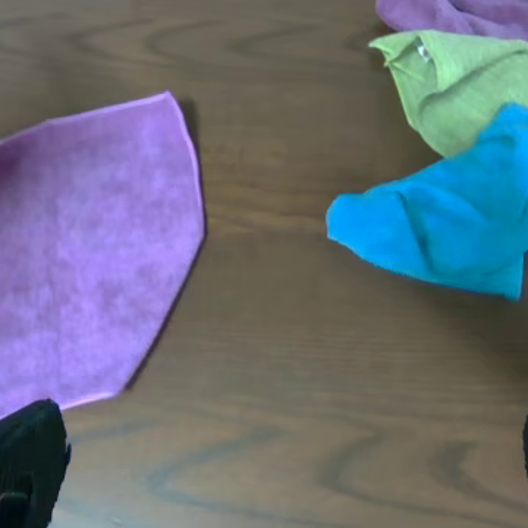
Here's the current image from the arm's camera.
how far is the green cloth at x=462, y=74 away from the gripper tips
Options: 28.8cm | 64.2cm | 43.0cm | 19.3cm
43.0cm
